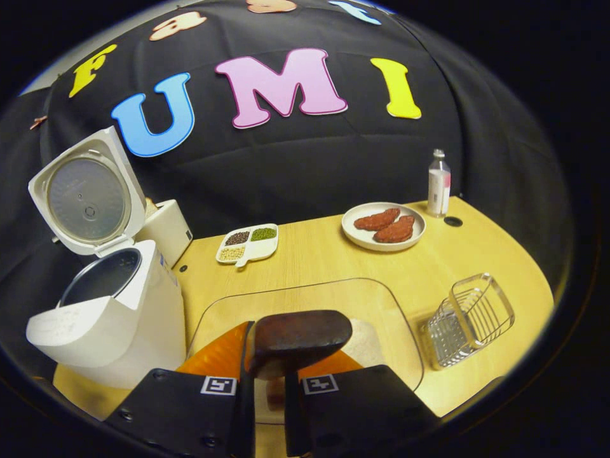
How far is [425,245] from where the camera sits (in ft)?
1.26

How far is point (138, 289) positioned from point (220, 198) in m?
0.51

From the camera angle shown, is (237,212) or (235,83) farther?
(237,212)

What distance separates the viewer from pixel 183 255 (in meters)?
0.52

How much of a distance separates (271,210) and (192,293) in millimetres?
404

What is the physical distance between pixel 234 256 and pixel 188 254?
0.592 feet

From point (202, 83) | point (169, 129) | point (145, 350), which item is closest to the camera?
point (145, 350)

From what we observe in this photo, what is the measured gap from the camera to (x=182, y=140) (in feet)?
1.67

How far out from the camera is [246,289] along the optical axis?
361mm

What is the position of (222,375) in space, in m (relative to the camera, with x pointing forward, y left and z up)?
(0.066, 0.034, -0.078)

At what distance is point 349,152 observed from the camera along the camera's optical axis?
60.8 centimetres

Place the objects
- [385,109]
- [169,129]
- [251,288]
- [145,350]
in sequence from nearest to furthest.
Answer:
[145,350] < [251,288] < [169,129] < [385,109]

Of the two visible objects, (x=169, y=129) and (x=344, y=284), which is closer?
(x=344, y=284)

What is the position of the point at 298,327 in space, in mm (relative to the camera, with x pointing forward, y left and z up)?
(62, 1, -38)

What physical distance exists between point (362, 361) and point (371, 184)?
0.61m

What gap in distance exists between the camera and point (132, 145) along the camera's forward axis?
45.5 centimetres

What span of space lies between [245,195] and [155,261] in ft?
1.42

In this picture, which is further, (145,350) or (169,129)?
(169,129)

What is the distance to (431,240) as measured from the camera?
39.7 cm

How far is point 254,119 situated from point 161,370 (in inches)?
25.75

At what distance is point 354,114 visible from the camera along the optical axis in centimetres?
54.8

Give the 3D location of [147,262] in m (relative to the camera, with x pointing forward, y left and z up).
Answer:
(0.224, 0.220, -0.054)

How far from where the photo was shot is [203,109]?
18.62 inches
